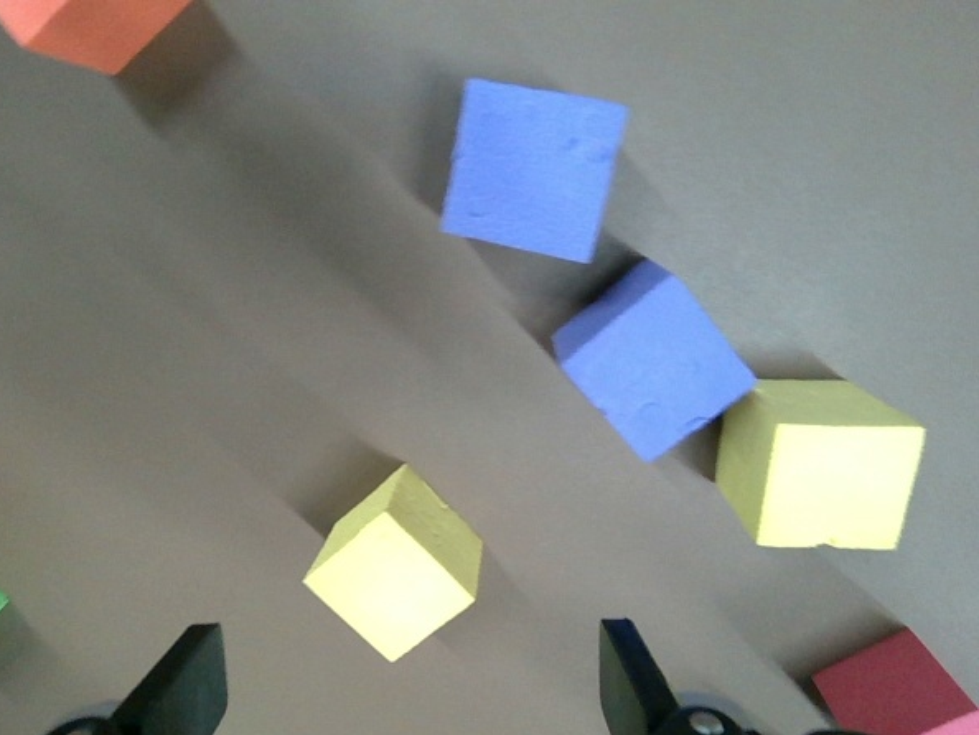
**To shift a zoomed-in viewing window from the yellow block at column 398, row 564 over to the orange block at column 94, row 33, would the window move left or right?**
left

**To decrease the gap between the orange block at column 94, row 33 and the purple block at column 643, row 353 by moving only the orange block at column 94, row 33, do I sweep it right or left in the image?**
right

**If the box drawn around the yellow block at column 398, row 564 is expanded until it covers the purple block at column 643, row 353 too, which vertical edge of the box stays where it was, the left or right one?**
left

